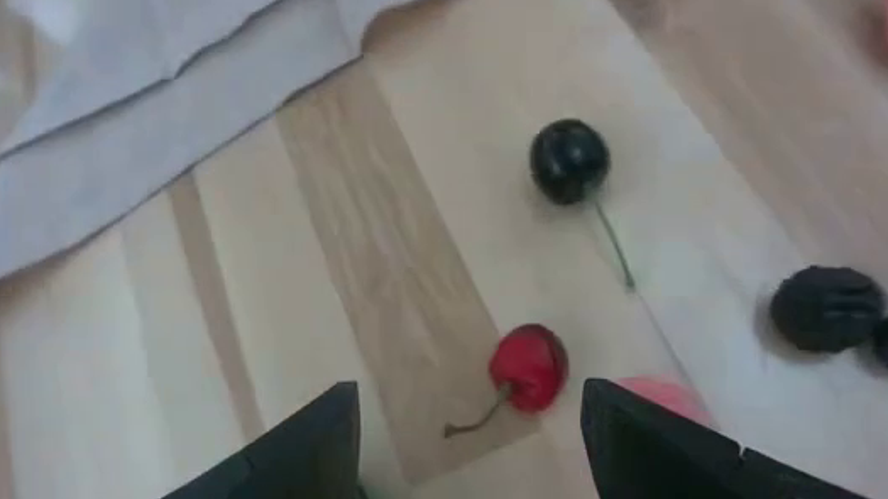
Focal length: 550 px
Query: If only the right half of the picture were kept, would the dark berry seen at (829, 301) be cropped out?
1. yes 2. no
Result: 2
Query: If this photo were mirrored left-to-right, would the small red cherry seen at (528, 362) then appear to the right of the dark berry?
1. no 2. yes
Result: 2
